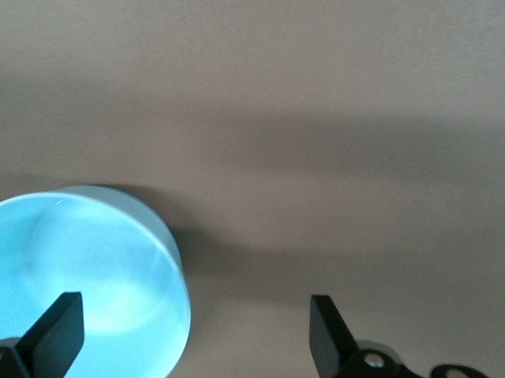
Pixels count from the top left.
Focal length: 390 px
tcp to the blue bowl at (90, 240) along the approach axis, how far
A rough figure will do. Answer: 6 cm
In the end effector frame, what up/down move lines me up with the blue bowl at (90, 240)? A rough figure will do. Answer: 1 cm up
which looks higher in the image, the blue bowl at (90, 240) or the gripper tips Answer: the blue bowl at (90, 240)
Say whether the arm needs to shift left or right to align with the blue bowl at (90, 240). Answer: left
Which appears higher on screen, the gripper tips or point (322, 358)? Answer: the gripper tips
